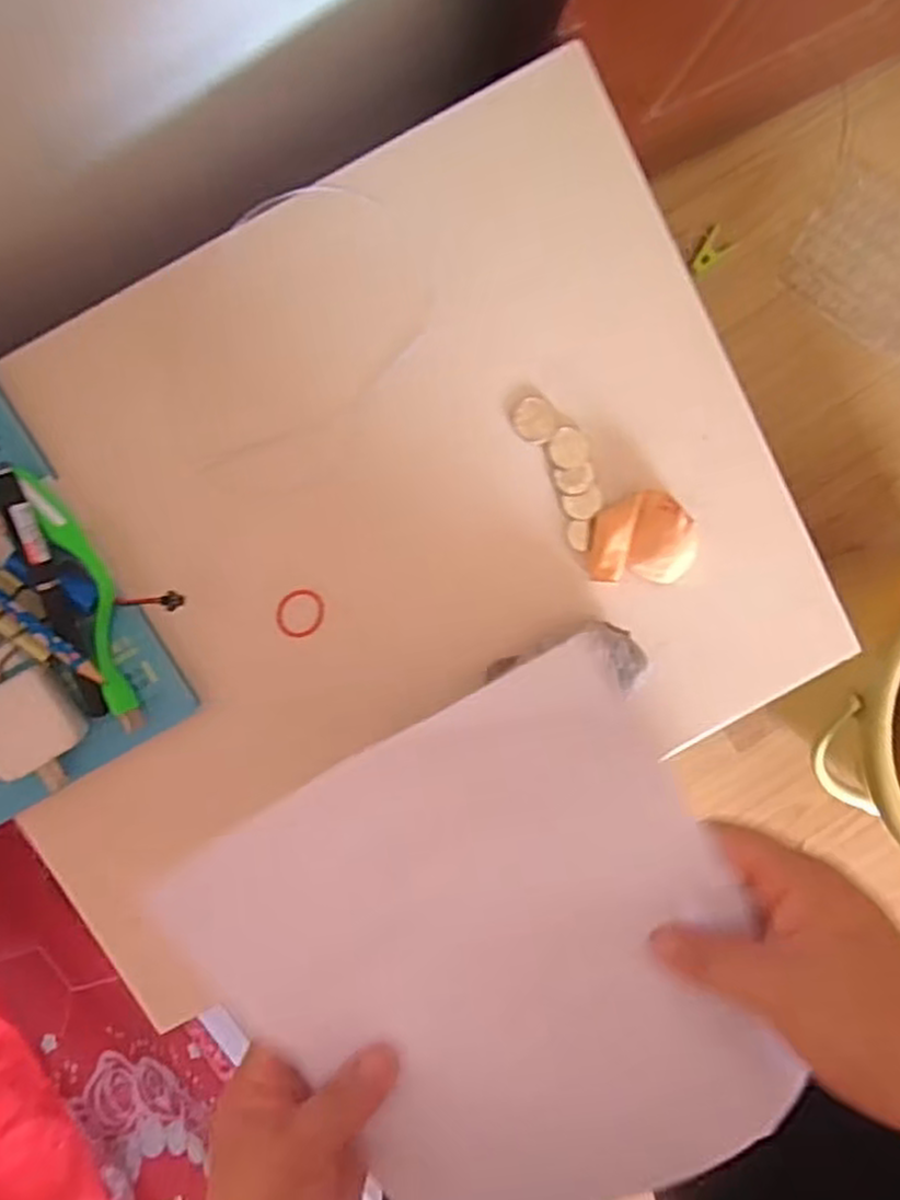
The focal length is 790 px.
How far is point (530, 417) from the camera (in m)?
0.449
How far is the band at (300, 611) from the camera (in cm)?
46.4
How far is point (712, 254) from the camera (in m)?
0.905
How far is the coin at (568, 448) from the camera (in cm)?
45.0
